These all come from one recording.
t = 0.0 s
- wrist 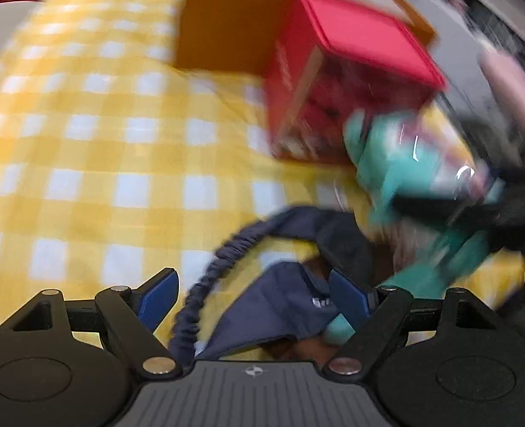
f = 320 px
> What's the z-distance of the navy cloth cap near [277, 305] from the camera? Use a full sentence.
Looking through the camera, the navy cloth cap near [277, 305] is about 18.8 centimeters away.
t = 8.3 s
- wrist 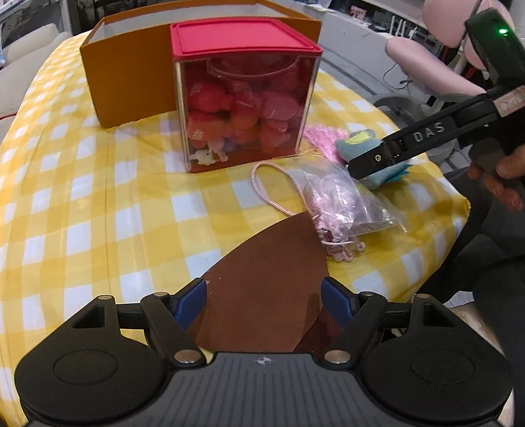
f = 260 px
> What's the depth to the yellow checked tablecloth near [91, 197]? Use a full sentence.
The yellow checked tablecloth near [91, 197] has a depth from the camera of 20.4 centimeters.
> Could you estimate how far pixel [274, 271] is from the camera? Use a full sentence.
The depth of pixel [274, 271] is 18.0 centimeters.
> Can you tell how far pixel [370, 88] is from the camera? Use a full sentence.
The camera is separated from pixel [370, 88] by 127.6 centimeters.
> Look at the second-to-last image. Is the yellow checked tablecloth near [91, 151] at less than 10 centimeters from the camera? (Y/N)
N
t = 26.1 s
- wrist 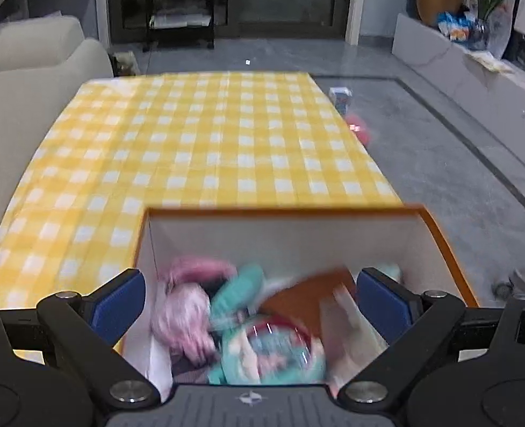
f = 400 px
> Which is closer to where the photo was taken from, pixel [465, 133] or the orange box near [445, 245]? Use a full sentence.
Of pixel [465, 133] and the orange box near [445, 245], the lower depth value goes to the orange box near [445, 245].
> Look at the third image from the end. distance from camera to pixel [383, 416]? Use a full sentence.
The z-distance from the camera to pixel [383, 416] is 4.6 centimeters.
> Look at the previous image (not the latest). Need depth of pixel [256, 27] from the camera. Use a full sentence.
The camera sees pixel [256, 27] at a depth of 20.3 centimeters.
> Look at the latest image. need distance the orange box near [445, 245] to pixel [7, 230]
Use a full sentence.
The vector from the orange box near [445, 245] to pixel [7, 230] has a length of 55.6 centimeters.
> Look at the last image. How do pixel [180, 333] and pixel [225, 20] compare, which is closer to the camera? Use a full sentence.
Looking at pixel [180, 333] and pixel [225, 20], what sits nearer the lens is pixel [180, 333].
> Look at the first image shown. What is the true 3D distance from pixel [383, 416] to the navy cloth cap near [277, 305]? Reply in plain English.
Straight-line distance, pixel [383, 416] to the navy cloth cap near [277, 305]: 14.4 centimeters.
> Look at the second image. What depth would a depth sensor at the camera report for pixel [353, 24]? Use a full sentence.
Pixel [353, 24] has a depth from the camera of 130.7 centimeters.
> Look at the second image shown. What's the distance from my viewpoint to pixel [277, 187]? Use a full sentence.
Looking through the camera, pixel [277, 187] is about 23.2 centimeters away.
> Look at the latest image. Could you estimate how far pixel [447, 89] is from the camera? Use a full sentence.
Pixel [447, 89] appears at a camera distance of 196.3 centimeters.
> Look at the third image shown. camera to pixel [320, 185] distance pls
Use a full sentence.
Pixel [320, 185] has a depth from the camera of 60.9 centimeters.
